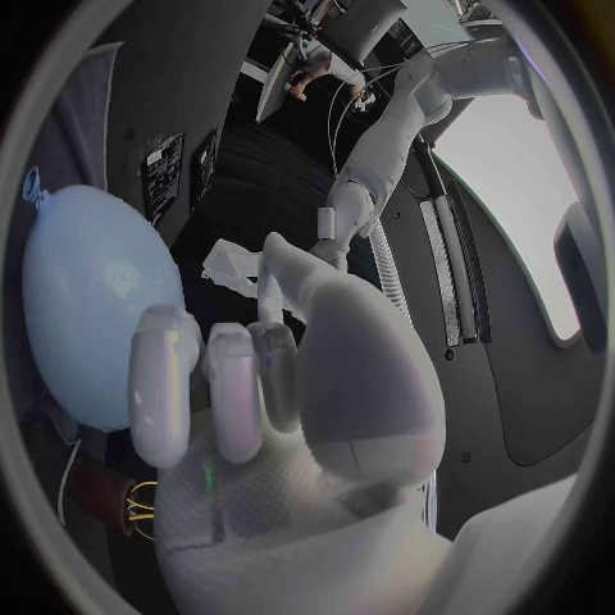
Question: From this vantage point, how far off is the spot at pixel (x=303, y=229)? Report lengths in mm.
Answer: 1356 millimetres

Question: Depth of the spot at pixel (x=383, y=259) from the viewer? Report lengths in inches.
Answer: 74.5 inches

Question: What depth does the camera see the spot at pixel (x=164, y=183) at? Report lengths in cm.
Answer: 24.6 centimetres

